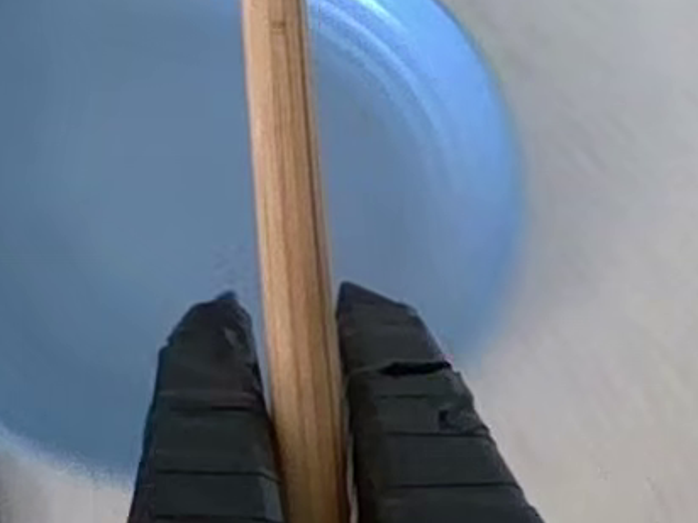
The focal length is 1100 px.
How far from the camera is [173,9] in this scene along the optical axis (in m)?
0.371

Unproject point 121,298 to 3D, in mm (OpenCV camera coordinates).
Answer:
(-70, 11, 328)

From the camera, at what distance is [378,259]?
0.349 m

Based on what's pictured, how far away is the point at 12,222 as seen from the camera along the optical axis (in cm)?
32.8

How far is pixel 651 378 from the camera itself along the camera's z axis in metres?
0.357

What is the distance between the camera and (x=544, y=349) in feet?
1.164

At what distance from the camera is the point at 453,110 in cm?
36.3

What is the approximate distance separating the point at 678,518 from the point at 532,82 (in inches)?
6.08

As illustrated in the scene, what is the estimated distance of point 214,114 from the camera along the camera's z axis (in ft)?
1.180

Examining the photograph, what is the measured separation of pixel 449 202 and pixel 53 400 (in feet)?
0.459

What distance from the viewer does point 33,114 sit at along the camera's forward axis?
34.4 cm

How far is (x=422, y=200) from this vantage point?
36.0 centimetres

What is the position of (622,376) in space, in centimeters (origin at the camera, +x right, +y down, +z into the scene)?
(8.4, 3.7, 35.5)

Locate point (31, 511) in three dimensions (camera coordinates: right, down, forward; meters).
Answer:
(-0.092, 0.072, 0.301)
